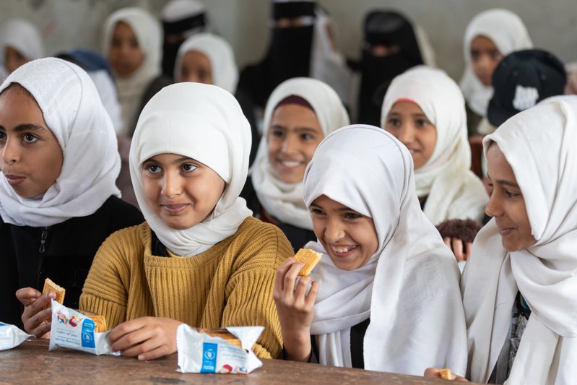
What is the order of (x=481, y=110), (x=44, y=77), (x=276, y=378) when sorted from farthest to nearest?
(x=481, y=110) > (x=44, y=77) > (x=276, y=378)

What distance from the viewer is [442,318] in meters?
2.15

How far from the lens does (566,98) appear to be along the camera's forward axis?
126 inches

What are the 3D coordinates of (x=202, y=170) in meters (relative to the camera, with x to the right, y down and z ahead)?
(-0.20, -0.05, 2.31)

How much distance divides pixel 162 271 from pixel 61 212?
0.49 meters

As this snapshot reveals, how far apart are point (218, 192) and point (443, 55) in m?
4.99

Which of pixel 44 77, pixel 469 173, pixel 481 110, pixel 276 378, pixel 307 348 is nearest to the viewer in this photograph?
pixel 276 378

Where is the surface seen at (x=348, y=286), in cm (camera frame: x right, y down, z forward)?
(14, 21, 227)

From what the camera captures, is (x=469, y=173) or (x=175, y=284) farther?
(x=469, y=173)

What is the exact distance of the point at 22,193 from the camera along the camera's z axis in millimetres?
2651

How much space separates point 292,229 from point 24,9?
3828 millimetres

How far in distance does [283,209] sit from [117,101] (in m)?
2.37

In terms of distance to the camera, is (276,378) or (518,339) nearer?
(276,378)

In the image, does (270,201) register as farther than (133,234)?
Yes

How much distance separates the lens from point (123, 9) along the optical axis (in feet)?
23.3

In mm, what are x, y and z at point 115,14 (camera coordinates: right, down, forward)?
(-1195, -1226, 6913)

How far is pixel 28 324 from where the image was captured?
7.23 feet

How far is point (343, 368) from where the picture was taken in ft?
5.97

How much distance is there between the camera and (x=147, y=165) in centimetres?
235

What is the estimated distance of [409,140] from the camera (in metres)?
3.72

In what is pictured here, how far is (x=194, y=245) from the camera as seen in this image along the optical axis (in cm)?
229

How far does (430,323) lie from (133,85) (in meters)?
5.20

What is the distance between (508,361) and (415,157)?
5.41 feet
